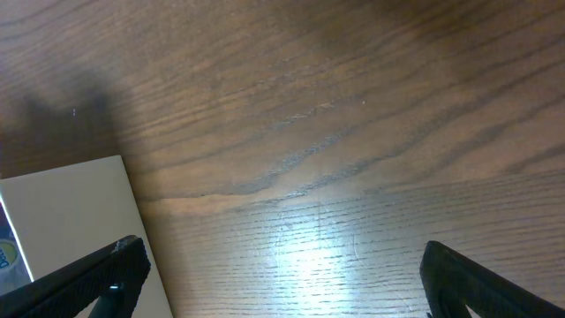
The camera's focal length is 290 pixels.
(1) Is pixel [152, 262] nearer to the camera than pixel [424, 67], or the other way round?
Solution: pixel [424, 67]
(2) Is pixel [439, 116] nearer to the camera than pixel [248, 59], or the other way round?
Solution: pixel [439, 116]
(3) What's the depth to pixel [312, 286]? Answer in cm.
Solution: 22.1 centimetres
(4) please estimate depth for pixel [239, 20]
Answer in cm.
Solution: 20.2 centimetres
